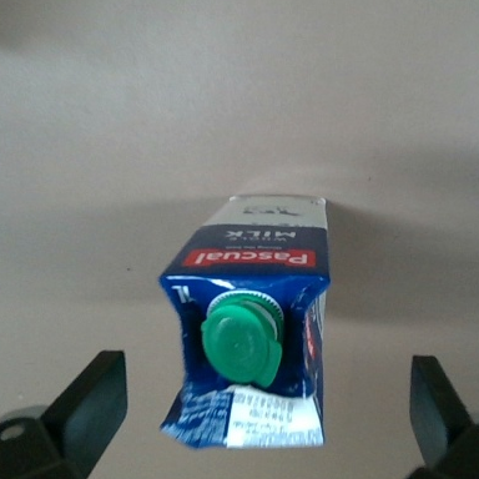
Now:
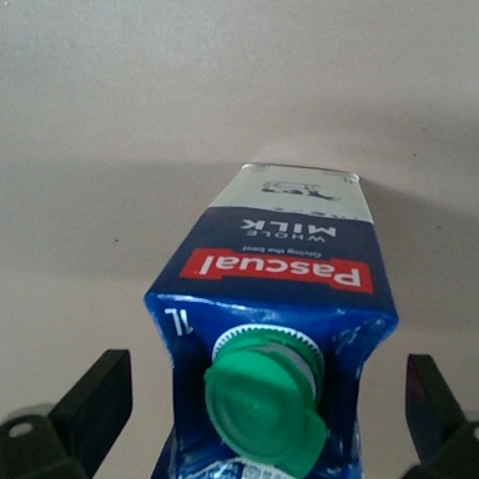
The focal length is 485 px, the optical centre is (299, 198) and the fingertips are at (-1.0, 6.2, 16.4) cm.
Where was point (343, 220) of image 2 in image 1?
[303, 227]
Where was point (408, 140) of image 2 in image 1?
[363, 166]
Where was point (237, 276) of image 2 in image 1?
[221, 263]
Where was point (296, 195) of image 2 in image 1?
[269, 214]
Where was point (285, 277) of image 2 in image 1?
[254, 261]
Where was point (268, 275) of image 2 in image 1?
[243, 261]
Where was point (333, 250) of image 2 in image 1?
[291, 244]
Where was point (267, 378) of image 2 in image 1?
[242, 321]
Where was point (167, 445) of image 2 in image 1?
[178, 393]
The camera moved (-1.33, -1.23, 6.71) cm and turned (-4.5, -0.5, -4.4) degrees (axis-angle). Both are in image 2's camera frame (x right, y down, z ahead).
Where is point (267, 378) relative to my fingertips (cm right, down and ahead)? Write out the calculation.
In image 1: (242, 321)
Lens distortion: small
Without the rotation = (242, 321) rotated by (4.5, 0.5, 4.4) degrees = (240, 277)
Disparity in y = 277 - 378 = -101 px
Pixels from centre = 277 - 198 = 79 px
Depth = (focal length * move down - pixels from centre * move ahead) / disparity = (485 * (-1.23) - 79 * 6.71) / (-101) = (-596.55 - 530.09) / (-101) = -1126.64 / (-101) = 11.2 cm
Right of the camera = (x - centre x) * depth / focal length = (267 - 299) * 11.2 / 485 = -0.7 cm
Down from the camera = (y - centre y) * depth / focal length = (378 - 198) * 11.2 / 485 = 4.2 cm
Offset = (right, down, depth) - fingertips = (-0.7, 4.2, 11.2) - (-1.0, 6.2, 16.4) = (0.3, -2.0, -5.2) cm
Between the fingers? no
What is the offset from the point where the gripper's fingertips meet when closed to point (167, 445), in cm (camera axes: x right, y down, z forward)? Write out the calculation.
In image 1: (178, 393)
Lens distortion: small
Without the rotation = (178, 393) rotated by (4.5, 0.5, 4.4) degrees = (173, 340)
Disparity in y = 340 - 445 = -105 px
Pixels from centre = 340 - 198 = 142 px
Depth = (focal length * move down - pixels from centre * move ahead) / disparity = (485 * (-1.23) - 142 * 6.71) / (-105) = (-596.55 - 952.82) / (-105) = -1549.37 / (-105) = 14.8 cm
Right of the camera = (x - centre x) * depth / focal length = (167 - 299) * 14.8 / 485 = -4.0 cm
Down from the camera = (y - centre y) * depth / focal length = (445 - 198) * 14.8 / 485 = 7.5 cm
Offset = (right, down, depth) - fingertips = (-4.0, 7.5, 14.8) - (-1.0, 6.2, 16.4) = (-3.0, 1.3, -1.6) cm
Between the fingers? maybe
